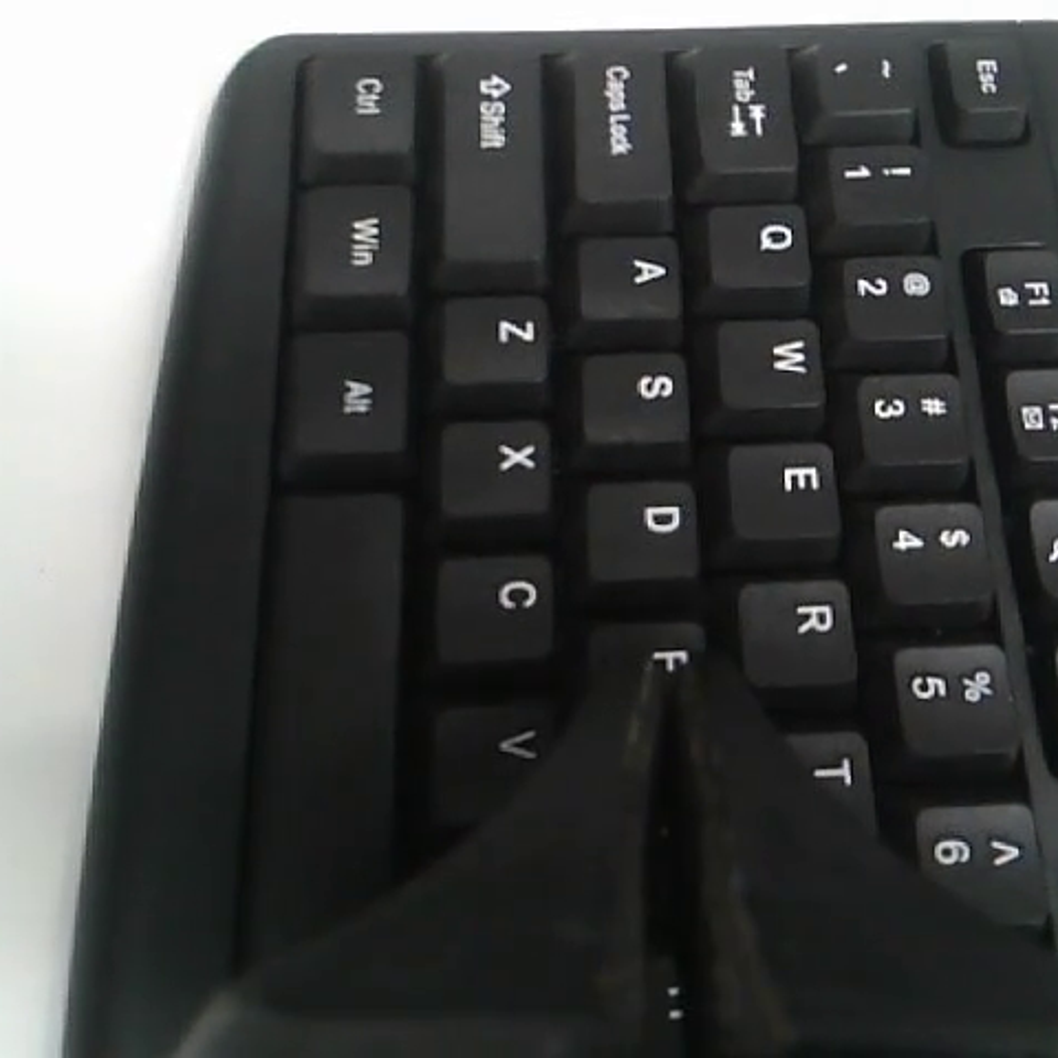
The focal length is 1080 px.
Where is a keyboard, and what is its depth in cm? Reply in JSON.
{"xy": [662, 347], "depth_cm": 15.5}
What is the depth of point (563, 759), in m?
0.091
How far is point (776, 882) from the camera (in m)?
0.070
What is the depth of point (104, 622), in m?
0.154
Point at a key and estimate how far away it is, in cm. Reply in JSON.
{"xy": [490, 93], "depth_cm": 16.5}
